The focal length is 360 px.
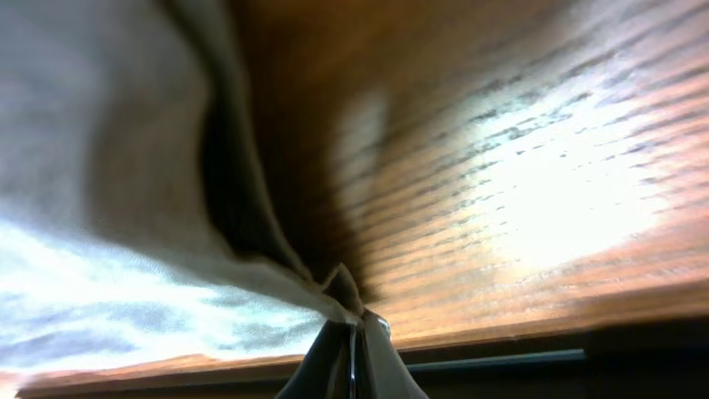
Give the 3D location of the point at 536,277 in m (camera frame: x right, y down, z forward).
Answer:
(0.044, 0.019, 0.084)

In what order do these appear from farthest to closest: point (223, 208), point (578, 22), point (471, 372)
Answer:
point (471, 372)
point (223, 208)
point (578, 22)

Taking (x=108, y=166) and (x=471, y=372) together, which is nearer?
(x=108, y=166)

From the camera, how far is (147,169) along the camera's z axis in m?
0.060

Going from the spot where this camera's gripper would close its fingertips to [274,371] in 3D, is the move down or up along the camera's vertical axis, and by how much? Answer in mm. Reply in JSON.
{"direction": "down", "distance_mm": 48}

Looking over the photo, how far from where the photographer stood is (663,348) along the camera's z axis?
10.7cm

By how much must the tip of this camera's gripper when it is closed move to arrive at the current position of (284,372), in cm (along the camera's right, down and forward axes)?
(-3.1, 4.8, 7.4)

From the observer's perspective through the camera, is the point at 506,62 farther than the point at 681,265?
No

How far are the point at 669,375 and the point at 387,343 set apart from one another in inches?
2.48

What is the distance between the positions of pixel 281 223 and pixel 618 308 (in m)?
0.089

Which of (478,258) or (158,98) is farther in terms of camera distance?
(478,258)

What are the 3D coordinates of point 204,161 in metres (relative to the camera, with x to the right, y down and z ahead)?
(-0.025, -0.006, 0.061)

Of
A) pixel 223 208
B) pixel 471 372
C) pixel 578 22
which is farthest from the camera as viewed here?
pixel 471 372

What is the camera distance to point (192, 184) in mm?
63

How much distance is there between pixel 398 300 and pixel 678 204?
0.065 meters

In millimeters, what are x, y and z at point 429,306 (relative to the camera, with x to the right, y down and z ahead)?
(22, 31, 103)

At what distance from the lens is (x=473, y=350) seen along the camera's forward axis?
124 mm

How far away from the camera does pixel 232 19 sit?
4.4 cm

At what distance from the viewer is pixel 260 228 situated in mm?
71

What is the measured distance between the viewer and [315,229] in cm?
7.8

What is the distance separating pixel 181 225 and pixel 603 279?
9.3 centimetres

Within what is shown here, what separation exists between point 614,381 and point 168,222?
4.08 inches

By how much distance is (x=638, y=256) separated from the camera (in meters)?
0.074

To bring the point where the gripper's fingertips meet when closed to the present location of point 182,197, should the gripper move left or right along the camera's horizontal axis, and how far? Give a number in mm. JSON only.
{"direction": "left", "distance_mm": 30}

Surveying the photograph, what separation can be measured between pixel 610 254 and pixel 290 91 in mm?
72

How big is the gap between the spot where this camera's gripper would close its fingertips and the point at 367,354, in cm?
2.8

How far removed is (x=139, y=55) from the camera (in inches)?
1.83
